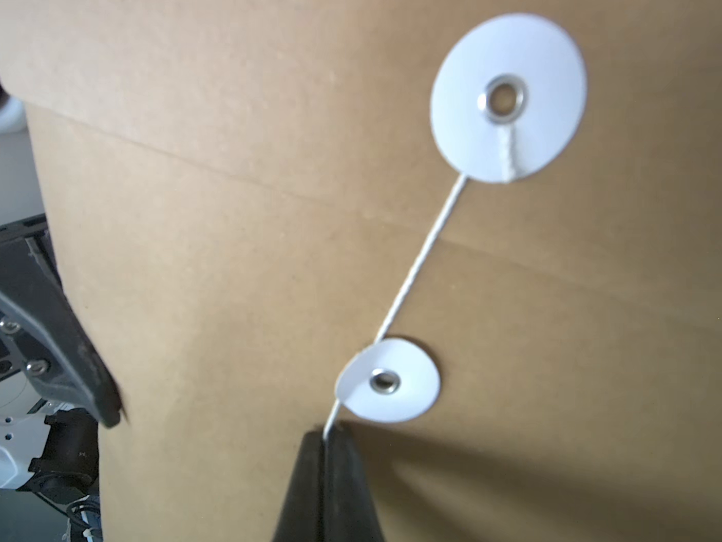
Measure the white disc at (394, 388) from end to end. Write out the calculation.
True size ≈ 1.8 cm
Opposite edges: (359, 353), (420, 414)
Size in the image = √((420 - 359)² + (414 - 353)²) = 86 px
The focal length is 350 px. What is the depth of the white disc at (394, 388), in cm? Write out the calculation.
Distance from the camera = focal length × true size / size in the image = 350 × 1.8 / 86 = 7.3 cm
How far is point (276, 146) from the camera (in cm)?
6.7
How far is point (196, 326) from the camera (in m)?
0.09
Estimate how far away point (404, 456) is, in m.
0.08
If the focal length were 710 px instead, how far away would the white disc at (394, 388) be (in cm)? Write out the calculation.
Distance from the camera = focal length × true size / size in the image = 710 × 1.8 / 86 = 14.9 cm
